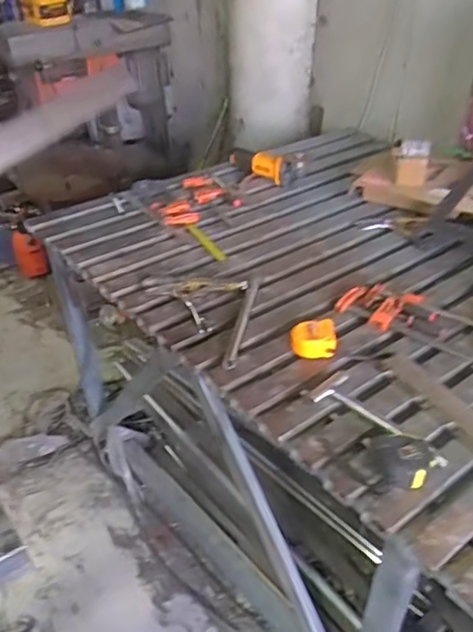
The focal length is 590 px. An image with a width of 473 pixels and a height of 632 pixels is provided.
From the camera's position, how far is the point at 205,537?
5.518ft

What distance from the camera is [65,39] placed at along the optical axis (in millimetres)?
2024

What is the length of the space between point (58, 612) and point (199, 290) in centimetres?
100.1

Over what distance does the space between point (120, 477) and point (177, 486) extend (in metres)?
0.18

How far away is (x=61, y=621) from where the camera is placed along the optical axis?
1539mm

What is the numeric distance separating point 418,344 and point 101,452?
1.21 metres

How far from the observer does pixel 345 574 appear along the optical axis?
159.4 centimetres

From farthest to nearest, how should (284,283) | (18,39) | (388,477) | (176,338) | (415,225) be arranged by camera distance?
1. (18,39)
2. (415,225)
3. (284,283)
4. (176,338)
5. (388,477)

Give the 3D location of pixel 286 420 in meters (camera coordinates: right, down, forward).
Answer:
(0.081, 0.169, 0.940)

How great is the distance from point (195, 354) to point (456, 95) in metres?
1.21

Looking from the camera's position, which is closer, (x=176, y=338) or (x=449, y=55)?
(x=176, y=338)

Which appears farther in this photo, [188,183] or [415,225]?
[188,183]

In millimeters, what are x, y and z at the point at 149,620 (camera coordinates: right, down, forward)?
(-237, 822, 1534)

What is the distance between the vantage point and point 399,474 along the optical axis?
81.8 cm

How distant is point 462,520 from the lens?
30.69 inches

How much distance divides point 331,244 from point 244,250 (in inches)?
8.36

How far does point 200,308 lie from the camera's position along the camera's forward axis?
1.21 m

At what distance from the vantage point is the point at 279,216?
156.0 centimetres

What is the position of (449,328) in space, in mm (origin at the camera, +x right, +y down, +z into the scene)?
(419, 25, 1140)

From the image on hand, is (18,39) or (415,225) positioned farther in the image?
(18,39)

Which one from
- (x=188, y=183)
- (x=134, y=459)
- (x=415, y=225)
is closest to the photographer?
(x=415, y=225)

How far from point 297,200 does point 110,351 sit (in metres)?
1.13

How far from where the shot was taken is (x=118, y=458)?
184.1 cm
